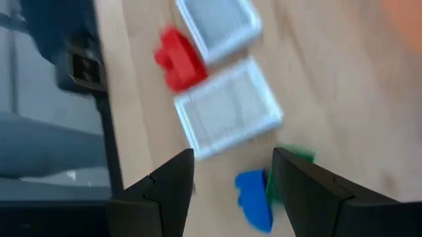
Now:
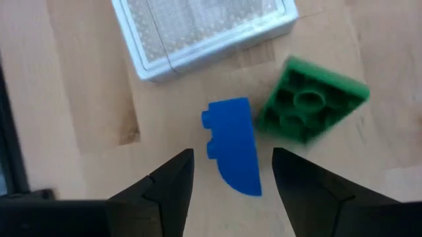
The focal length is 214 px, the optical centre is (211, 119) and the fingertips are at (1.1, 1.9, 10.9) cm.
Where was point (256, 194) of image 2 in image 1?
[268, 229]
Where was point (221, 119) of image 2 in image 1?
[246, 183]
